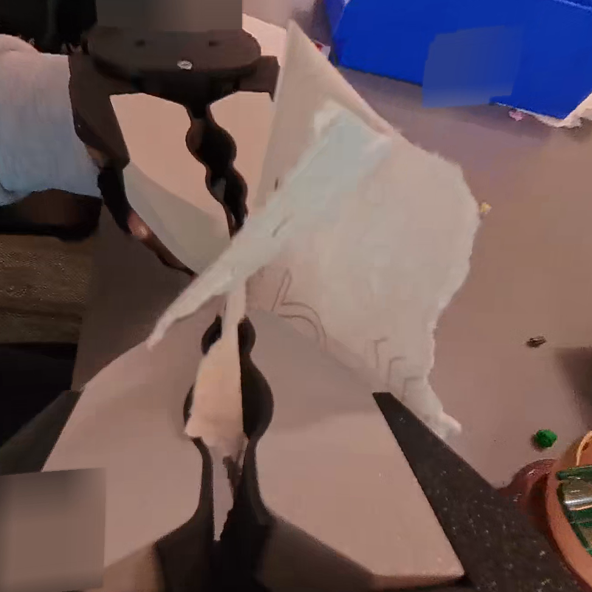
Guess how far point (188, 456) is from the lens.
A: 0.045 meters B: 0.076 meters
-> B
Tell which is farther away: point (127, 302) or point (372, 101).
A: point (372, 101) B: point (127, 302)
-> A
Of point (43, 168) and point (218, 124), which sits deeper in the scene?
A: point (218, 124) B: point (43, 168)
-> B
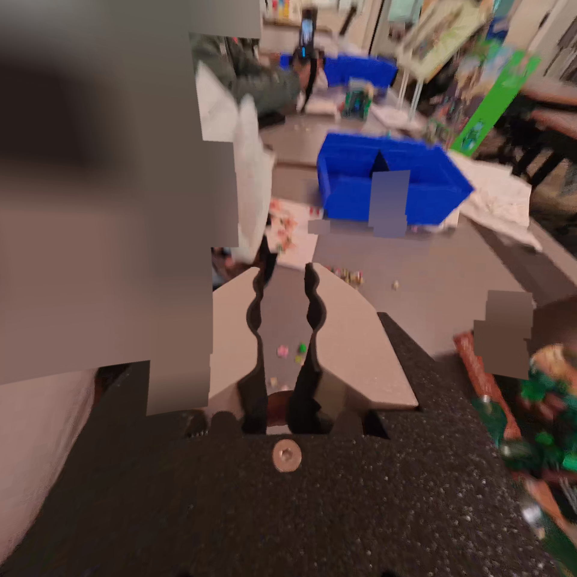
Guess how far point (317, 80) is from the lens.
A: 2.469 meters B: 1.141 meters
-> B
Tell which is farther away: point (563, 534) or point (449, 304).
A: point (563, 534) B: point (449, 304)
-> B
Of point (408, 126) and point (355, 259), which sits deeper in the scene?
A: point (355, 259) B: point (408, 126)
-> B
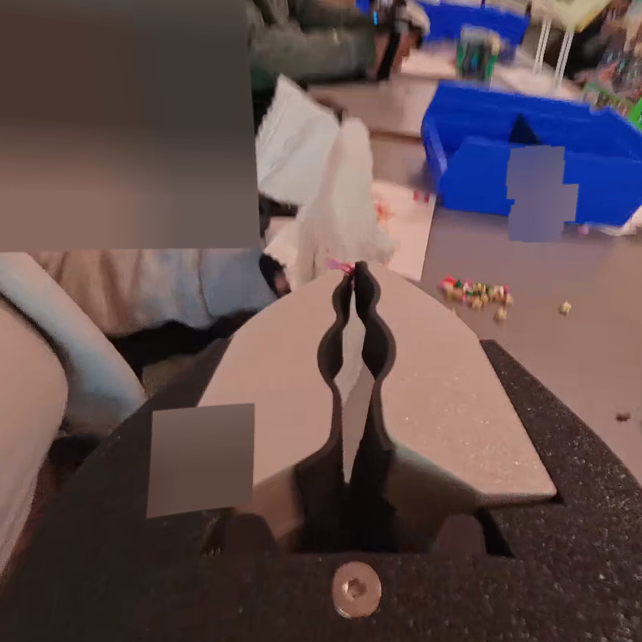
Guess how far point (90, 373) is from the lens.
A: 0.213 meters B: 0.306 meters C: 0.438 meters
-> B
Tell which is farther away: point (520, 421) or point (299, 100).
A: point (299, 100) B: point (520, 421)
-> A
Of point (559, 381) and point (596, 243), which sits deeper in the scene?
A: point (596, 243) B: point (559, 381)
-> A
